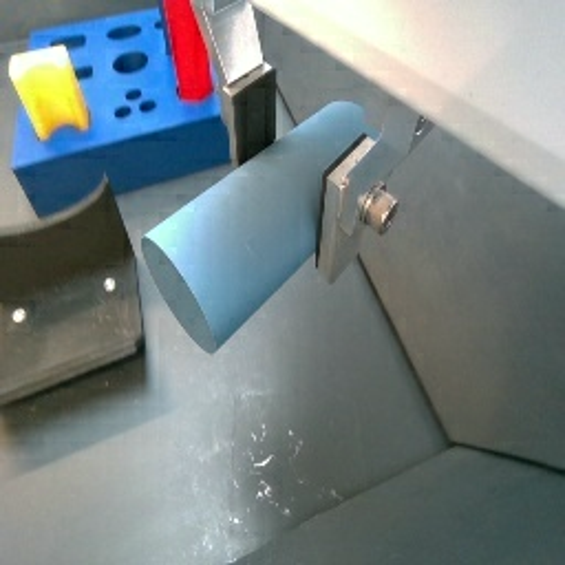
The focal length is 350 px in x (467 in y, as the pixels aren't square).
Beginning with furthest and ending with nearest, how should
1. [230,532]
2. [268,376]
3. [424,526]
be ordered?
[268,376] → [230,532] → [424,526]

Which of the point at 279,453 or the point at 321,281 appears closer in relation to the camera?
the point at 279,453

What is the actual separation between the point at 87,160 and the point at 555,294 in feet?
1.314

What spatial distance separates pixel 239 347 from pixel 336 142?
18.6 cm

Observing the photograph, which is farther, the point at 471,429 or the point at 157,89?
the point at 157,89

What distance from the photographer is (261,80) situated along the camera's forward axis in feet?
0.420

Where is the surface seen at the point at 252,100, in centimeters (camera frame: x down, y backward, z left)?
(-5.1, -12.9, 0.9)

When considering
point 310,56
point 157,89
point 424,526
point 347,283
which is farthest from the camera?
point 310,56

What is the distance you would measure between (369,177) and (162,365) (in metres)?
0.227

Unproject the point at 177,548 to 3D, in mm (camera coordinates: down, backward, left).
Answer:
(130, -223, 64)

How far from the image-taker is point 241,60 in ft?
0.409

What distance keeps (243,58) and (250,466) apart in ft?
0.663

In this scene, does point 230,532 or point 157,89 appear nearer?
point 230,532

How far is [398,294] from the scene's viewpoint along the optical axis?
0.294 m

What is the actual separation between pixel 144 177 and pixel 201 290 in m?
0.316

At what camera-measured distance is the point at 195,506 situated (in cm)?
23.4

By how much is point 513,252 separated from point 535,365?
0.190 feet

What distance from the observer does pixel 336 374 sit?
28.1 centimetres

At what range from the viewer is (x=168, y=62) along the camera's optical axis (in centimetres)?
41.6

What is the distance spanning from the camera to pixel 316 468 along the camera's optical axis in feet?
0.808

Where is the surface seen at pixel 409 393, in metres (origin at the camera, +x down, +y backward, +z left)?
(0.067, -0.273, -0.106)

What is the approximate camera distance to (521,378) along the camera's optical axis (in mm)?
221

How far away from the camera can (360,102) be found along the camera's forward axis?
0.358 metres
